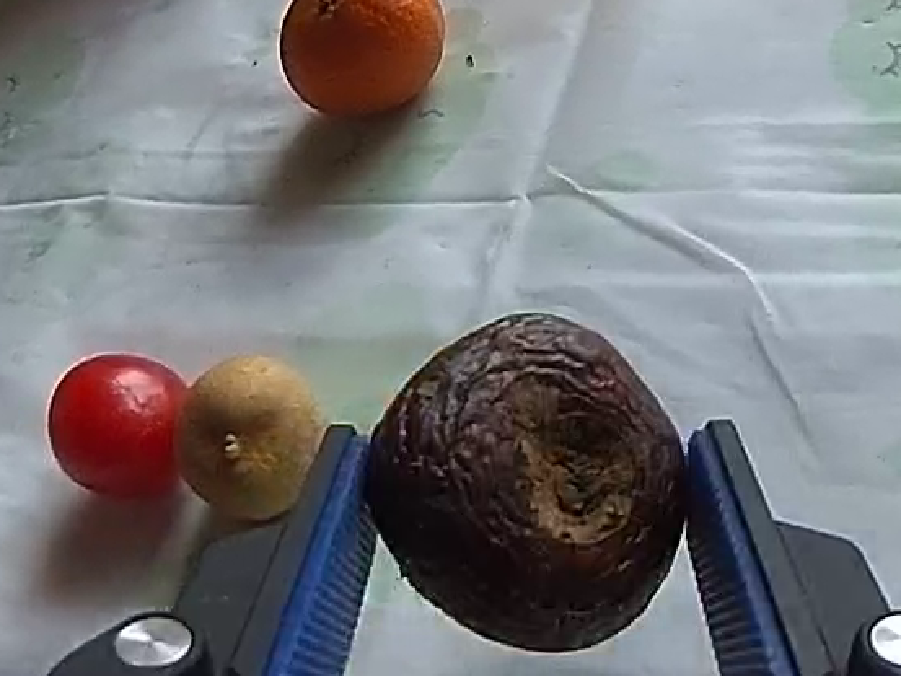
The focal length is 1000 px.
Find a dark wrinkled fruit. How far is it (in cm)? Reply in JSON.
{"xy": [525, 481], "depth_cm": 10.7}
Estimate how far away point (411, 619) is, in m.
0.15
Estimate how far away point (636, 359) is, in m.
0.17
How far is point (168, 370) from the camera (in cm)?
18.1
